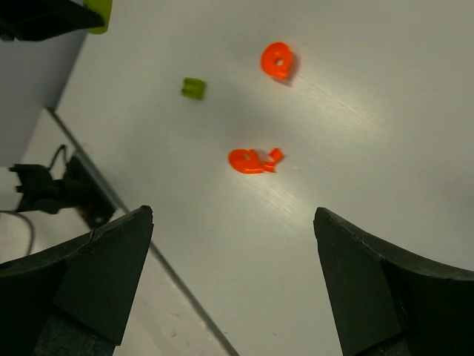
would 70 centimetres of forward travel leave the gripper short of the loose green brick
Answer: no
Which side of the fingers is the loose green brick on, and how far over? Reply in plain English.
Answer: The left/right displacement of the loose green brick relative to the tool tip is 8.0 centimetres left.
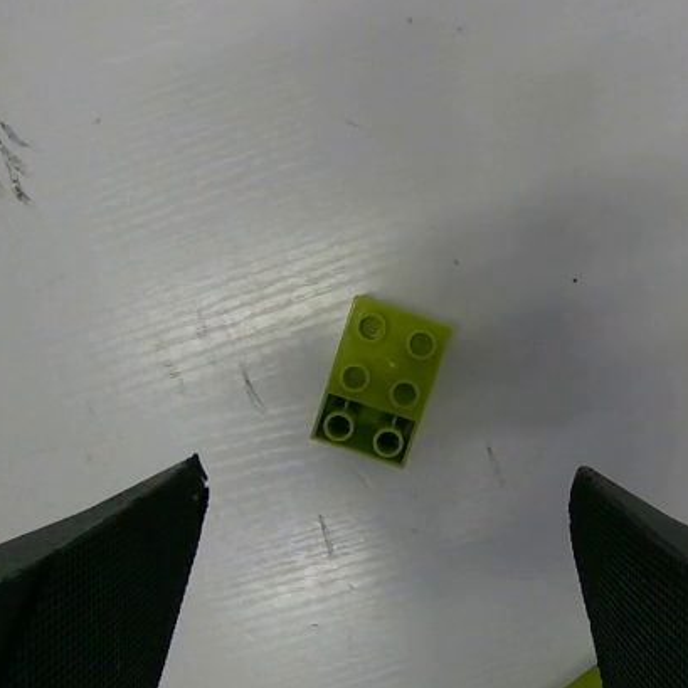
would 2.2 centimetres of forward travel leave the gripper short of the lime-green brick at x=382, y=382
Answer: yes
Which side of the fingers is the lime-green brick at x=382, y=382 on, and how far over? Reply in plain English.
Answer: The left/right displacement of the lime-green brick at x=382, y=382 relative to the tool tip is 0.3 centimetres left.
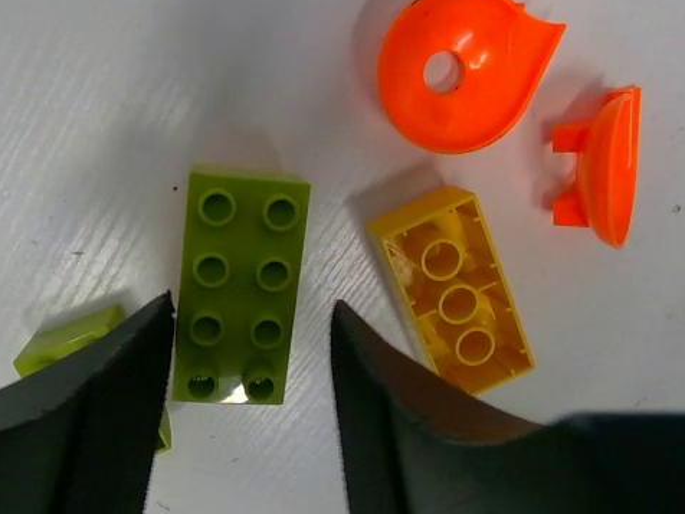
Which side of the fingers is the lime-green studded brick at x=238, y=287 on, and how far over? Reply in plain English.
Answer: The left/right displacement of the lime-green studded brick at x=238, y=287 relative to the tool tip is 0.3 centimetres left.
